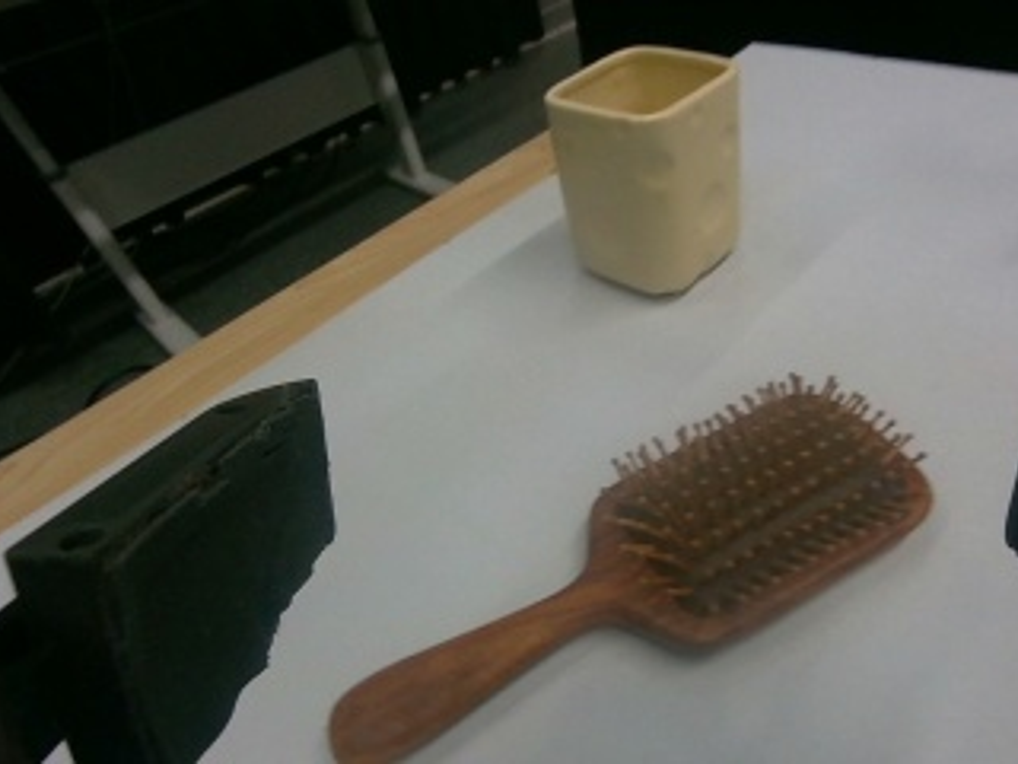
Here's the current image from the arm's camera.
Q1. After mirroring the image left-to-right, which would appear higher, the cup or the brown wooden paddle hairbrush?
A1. The cup

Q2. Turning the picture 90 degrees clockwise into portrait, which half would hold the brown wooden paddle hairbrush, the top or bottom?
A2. Bottom

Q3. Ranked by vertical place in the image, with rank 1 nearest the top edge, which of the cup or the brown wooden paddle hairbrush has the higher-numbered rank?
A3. The brown wooden paddle hairbrush

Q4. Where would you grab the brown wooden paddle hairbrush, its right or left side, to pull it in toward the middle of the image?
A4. Left

